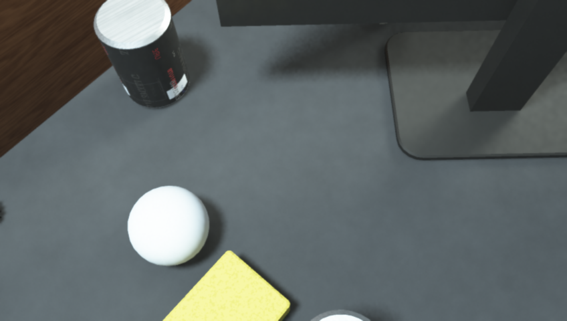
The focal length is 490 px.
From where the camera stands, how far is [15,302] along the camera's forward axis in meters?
0.46

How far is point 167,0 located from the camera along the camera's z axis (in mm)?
1119

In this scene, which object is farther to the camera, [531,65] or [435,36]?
[435,36]

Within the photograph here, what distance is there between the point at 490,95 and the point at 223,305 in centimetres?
33.9

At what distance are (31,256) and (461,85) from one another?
19.16 inches

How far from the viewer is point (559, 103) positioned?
0.54 metres

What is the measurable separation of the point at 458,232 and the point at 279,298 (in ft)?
0.63

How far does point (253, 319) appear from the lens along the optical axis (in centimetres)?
41.4

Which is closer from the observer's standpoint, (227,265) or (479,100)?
(227,265)

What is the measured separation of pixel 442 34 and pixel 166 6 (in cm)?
32.3

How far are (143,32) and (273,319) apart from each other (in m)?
0.29

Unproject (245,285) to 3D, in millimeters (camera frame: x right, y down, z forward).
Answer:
(-34, 110, 427)

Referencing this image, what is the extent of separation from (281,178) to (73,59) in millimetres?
691

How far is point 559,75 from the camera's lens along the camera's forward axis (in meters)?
0.55

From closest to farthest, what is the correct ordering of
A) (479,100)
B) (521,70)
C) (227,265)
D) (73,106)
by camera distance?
(227,265)
(521,70)
(479,100)
(73,106)

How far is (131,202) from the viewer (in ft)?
1.64

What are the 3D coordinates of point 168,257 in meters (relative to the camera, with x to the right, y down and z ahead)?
(-0.100, 0.084, 0.424)

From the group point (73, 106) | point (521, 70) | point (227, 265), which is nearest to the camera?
point (227, 265)

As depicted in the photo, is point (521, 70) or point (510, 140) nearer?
point (521, 70)

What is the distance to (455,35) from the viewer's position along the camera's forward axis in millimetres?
580

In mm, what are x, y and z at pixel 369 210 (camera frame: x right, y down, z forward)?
(87, 51, 493)

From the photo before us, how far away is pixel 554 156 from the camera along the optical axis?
1.677ft

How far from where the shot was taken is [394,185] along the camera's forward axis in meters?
0.51
